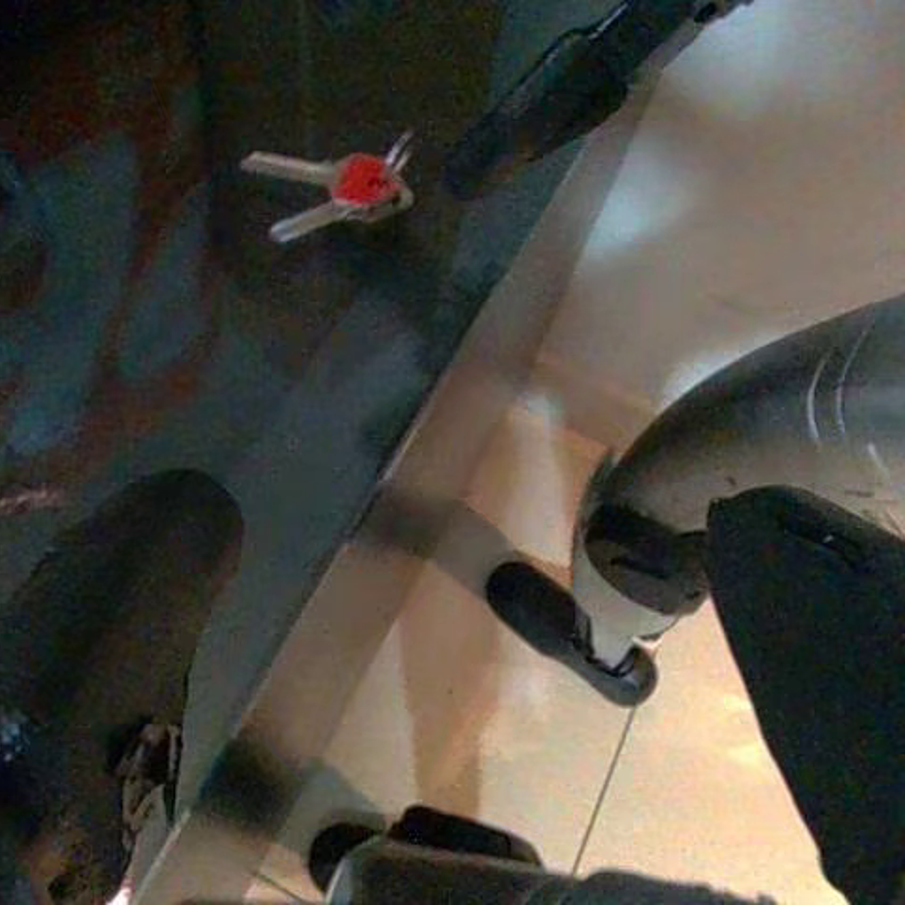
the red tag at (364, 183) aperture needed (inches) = 0.8
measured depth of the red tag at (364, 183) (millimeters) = 264
